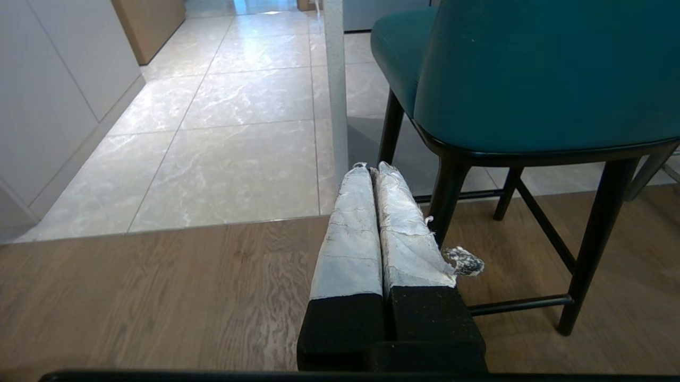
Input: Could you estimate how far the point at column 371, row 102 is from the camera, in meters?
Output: About 1.639 meters
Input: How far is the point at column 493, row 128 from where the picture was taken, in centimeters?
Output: About 38.8 centimeters
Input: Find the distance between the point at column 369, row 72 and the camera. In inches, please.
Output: About 73.9 inches
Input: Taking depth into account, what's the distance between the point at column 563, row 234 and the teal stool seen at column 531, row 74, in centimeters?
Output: About 87.0 centimeters
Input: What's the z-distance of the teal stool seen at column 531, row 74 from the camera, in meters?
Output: About 0.335 meters
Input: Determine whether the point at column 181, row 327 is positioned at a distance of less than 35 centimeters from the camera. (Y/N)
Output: N
